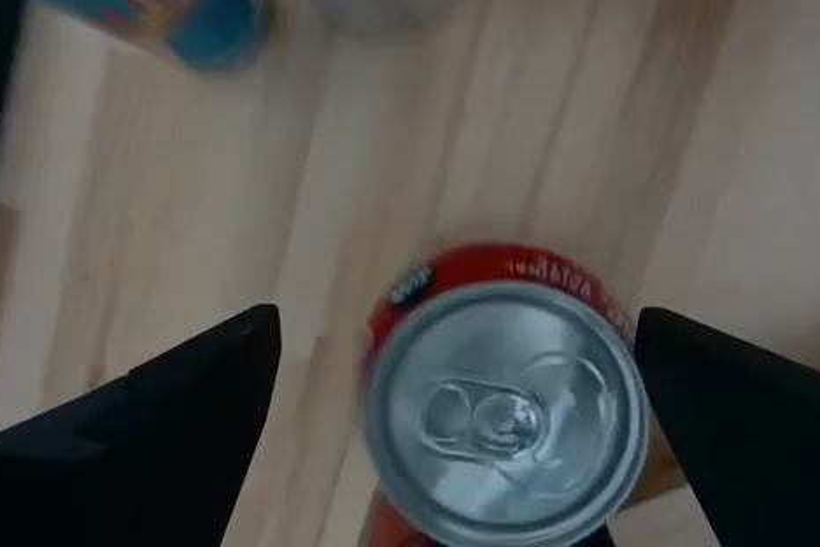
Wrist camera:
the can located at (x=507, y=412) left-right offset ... right by 7 millimeters
